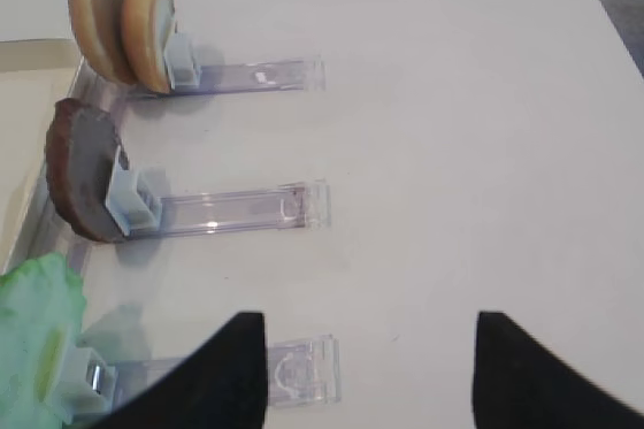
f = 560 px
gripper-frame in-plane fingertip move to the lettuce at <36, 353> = 16 centimetres to the left; 9 centimetres down
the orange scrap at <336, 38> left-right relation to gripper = Not in view
